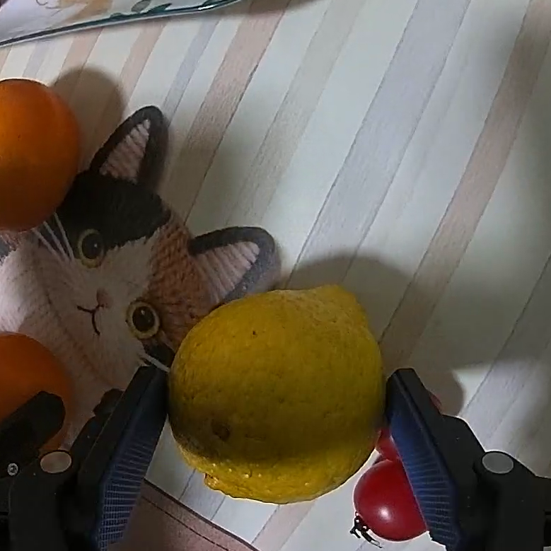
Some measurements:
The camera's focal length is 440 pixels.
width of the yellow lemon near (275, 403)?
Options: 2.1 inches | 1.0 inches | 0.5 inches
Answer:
2.1 inches
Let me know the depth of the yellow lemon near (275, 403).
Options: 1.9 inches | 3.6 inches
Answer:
3.6 inches
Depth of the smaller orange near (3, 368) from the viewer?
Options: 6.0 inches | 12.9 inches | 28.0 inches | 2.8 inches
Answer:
6.0 inches
